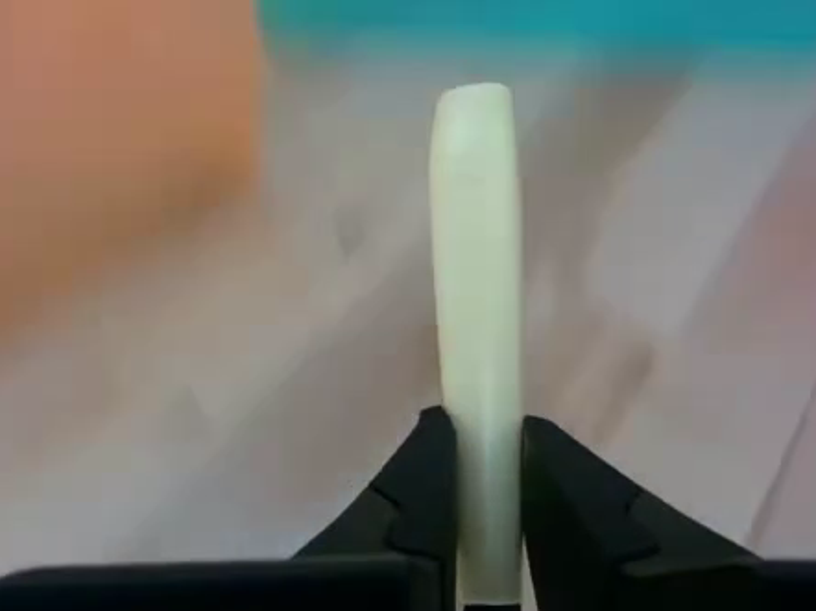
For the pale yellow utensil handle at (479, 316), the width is 13mm.
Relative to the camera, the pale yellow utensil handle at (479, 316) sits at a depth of 92mm.
